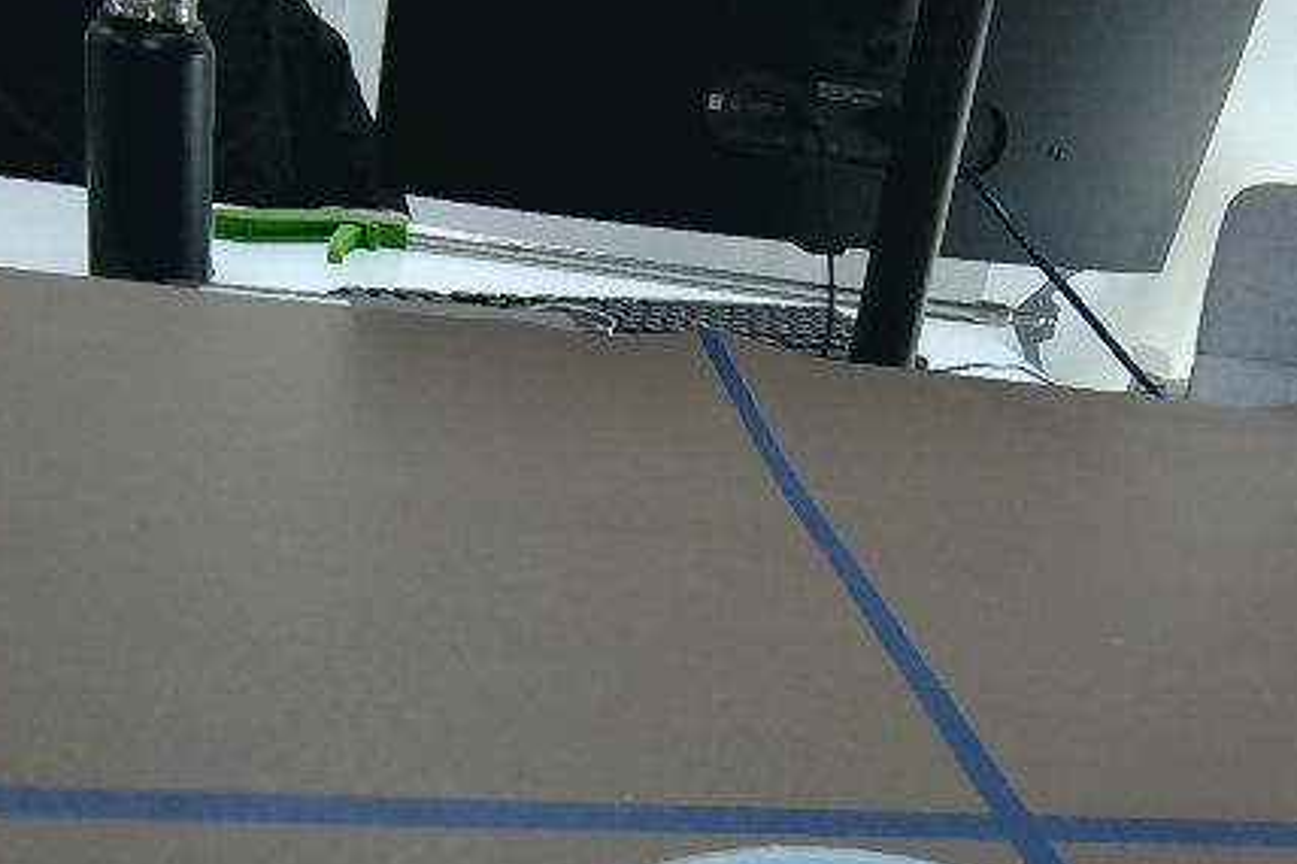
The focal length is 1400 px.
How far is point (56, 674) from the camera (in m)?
0.32
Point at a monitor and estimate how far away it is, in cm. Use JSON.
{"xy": [671, 50], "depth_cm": 73.3}
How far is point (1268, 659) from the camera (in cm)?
44.3
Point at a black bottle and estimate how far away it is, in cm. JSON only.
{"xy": [146, 50], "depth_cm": 77.6}
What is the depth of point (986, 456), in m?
0.59
